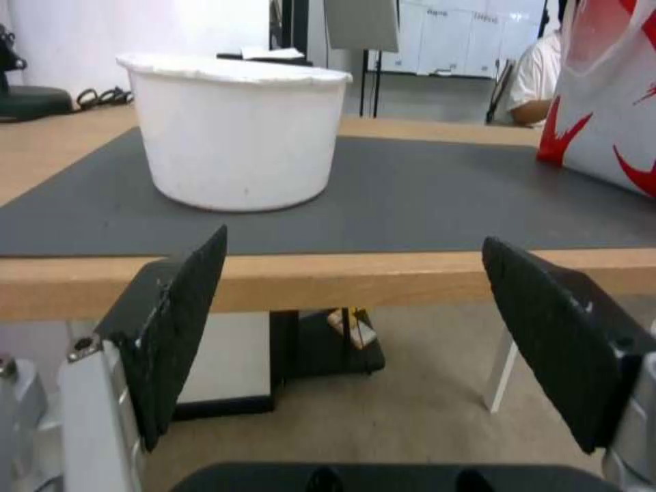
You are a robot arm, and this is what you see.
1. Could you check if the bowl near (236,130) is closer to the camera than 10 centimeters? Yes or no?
no
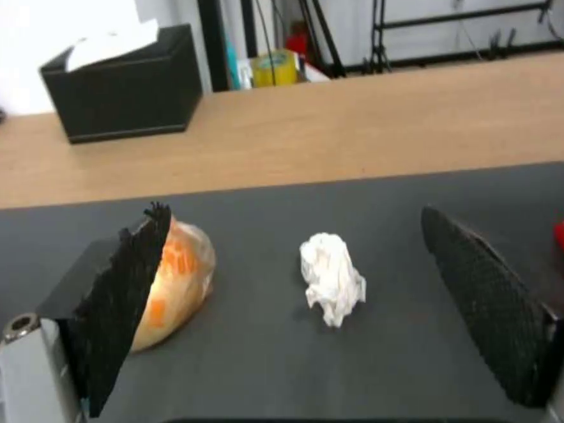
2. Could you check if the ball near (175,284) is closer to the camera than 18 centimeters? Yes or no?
no
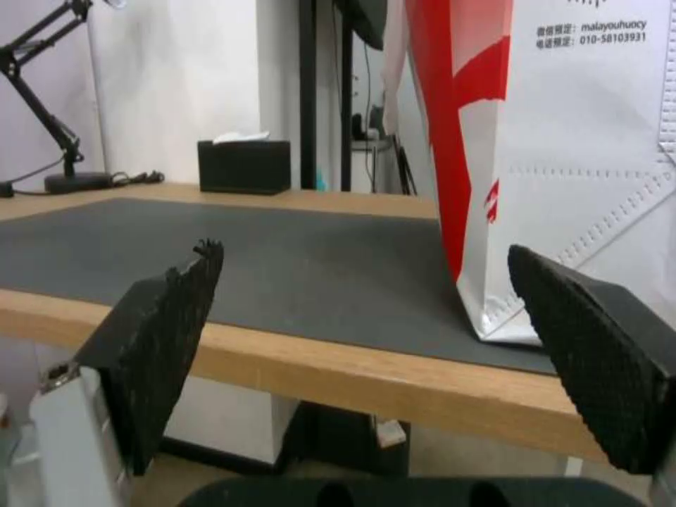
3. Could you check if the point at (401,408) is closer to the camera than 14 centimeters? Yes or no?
no
